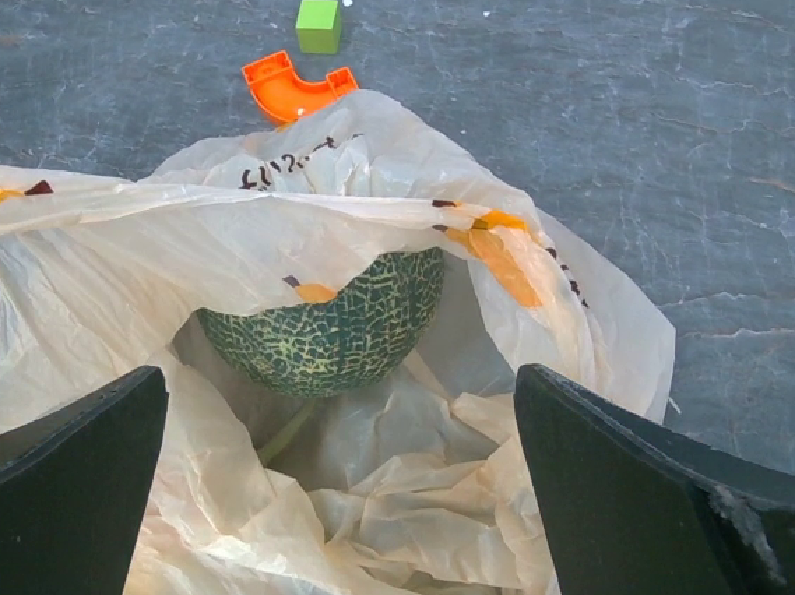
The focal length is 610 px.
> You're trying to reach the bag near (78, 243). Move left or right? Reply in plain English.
For alignment with the bag near (78, 243), the direction of travel is left.
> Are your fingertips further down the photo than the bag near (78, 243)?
Yes.
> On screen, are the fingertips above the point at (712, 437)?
Yes.
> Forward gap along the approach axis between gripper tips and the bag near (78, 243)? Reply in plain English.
Depth-wise, along the approach, the bag near (78, 243) lies in front of the fingers by 5.2cm.
